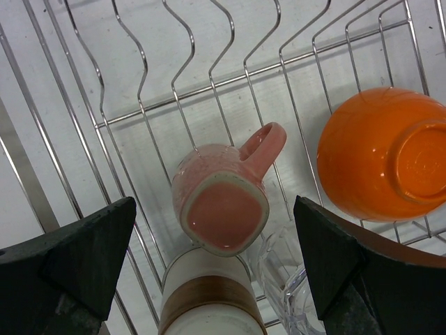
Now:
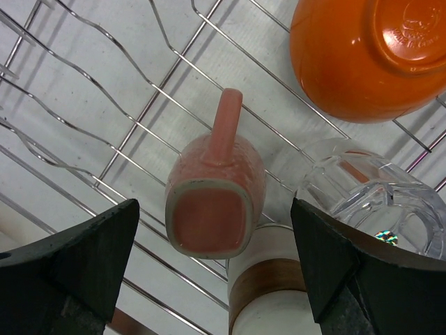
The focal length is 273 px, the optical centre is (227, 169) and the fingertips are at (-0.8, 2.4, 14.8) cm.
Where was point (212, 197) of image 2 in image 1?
[241, 198]
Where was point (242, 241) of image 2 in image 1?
[241, 246]
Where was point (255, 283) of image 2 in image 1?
[202, 291]
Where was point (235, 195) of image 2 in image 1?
[258, 207]
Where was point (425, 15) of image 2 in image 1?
[429, 163]
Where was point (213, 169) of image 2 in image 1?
[250, 176]
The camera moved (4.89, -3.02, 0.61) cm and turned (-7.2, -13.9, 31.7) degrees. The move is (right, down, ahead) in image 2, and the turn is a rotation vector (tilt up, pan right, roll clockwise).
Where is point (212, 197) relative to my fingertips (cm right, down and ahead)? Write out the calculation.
Same point in image 1: (241, 198)
Lens distortion: small
Without the rotation = (241, 198) rotated by (7.2, 13.9, -31.7) degrees = (311, 135)
Shift in x = 311 - 212 = 99 px
Pixels from centre = 311 - 227 = 84 px
Depth = (focal length × move right - pixels from centre × move ahead) / shift = (273 × 4.89 - 84 × 0.61) / 99 = (1334.97 - 51.24) / 99 = 1283.73 / 99 = 13.0 cm
Right of the camera = (x - centre x) × depth / focal length = (212 - 227) × 13.0 / 273 = -0.7 cm
Down from the camera = (y - centre y) × depth / focal length = (197 - 169) × 13.0 / 273 = 1.3 cm
From the fingertips = (right, down, depth) - fingertips = (-0.7, 1.3, 13.0) - (-0.8, 2.4, 14.8) = (0.1, -1.1, -1.8) cm
Between the fingers? no
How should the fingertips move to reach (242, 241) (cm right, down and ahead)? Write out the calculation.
Same point in image 1: (241, 246)
Lens distortion: small
Without the rotation = (241, 246) rotated by (7.2, 13.9, -31.7) degrees = (336, 177)
Shift in x = 336 - 242 = 94 px
Pixels from centre = 336 - 227 = 109 px
Depth = (focal length × move right - pixels from centre × move ahead) / shift = (273 × 4.89 - 109 × 0.61) / 94 = (1334.97 - 66.49) / 94 = 1268.48 / 94 = 13.5 cm
Right of the camera = (x - centre x) × depth / focal length = (242 - 227) × 13.5 / 273 = 0.7 cm
Down from the camera = (y - centre y) × depth / focal length = (241 - 169) × 13.5 / 273 = 3.6 cm
From the fingertips = (right, down, depth) - fingertips = (0.7, 3.6, 13.5) - (-0.8, 2.4, 14.8) = (1.5, 1.2, -1.3) cm
Between the fingers? yes
